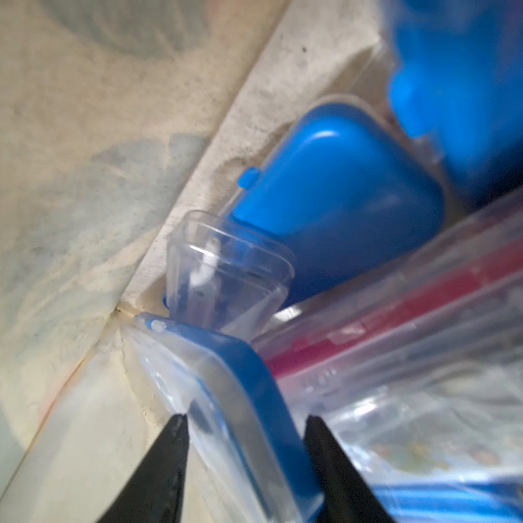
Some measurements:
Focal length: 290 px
Prompt: I need the approach-axis distance from the fingertips to the rounded blue plastic box at x=344, y=203.
Response: About 1.8 cm.

Prompt: Left of the end effector or right of it, where's the rounded blue plastic box at x=344, y=203?
Response: Confirmed: right.

